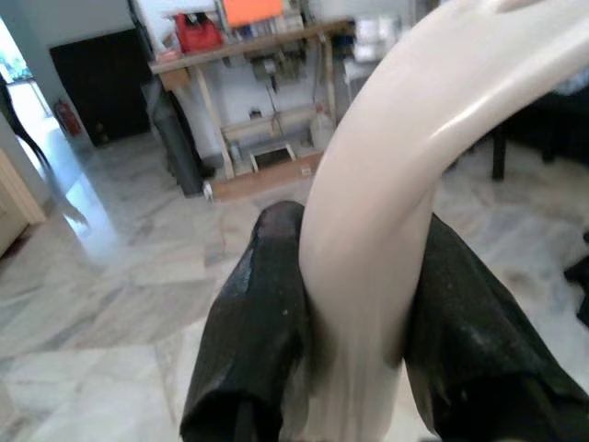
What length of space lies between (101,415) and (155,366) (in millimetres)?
164

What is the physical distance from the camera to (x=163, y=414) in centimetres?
91.3

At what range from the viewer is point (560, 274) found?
40.00 inches

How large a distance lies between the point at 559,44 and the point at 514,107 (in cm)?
1.1

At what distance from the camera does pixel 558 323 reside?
89.9 cm

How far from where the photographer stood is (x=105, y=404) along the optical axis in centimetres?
96.6

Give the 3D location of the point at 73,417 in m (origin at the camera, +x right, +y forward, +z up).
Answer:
(-0.569, 0.953, -0.523)

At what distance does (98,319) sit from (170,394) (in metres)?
0.479

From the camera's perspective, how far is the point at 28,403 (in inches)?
40.01

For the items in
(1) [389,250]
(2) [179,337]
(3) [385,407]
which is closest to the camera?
(1) [389,250]

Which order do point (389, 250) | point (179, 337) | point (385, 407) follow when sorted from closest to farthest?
point (389, 250), point (385, 407), point (179, 337)

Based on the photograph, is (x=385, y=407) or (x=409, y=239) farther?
(x=385, y=407)

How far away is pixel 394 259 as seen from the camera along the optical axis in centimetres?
6.2

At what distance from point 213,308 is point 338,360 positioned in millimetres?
24

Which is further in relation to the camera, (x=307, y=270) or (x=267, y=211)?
(x=267, y=211)

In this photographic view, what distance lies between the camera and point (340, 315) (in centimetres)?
6.3

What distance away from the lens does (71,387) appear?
1034 mm

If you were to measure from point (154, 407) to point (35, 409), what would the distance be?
348mm

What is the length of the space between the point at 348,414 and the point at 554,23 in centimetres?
7.9

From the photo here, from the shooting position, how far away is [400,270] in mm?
63

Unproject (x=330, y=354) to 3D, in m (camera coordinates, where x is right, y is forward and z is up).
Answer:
(0.006, 0.066, -0.025)

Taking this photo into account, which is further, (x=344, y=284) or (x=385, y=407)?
(x=385, y=407)

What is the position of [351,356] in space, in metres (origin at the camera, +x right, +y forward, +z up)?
(0.010, 0.067, -0.026)
